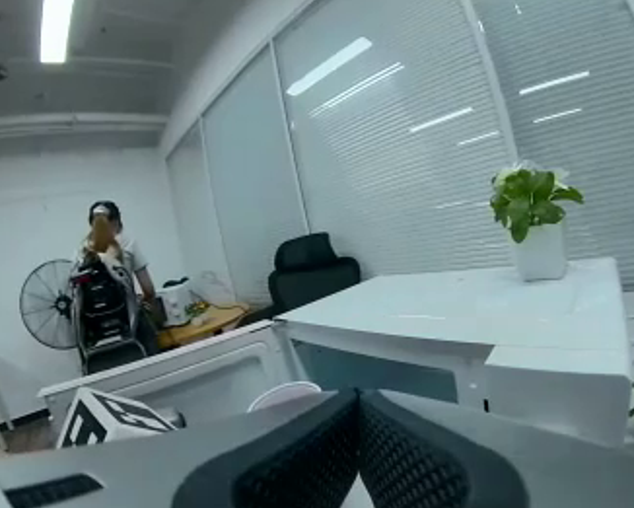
Q: How far into the scene is the surface at (189, 131), counting from the camera in feet? A rough figure will do. Reply in plain English.
A: Around 9 ft.
Q: I'm wondering how far the surface at (247, 39) is from the surface at (564, 294). (in feet) A rough figure will do. Reply in plain English.
A: Roughly 8 ft in a straight line.
Q: From where this photo was taken, how far away is the surface at (98, 197) in feet? A rough figure will do. Reply in plain English.
A: It's roughly 10 ft from the lens.
Q: How far off is the surface at (436, 201) from whoever took this picture in feet? A rough figure will do. Reply in plain English.
A: About 4 ft from the camera.
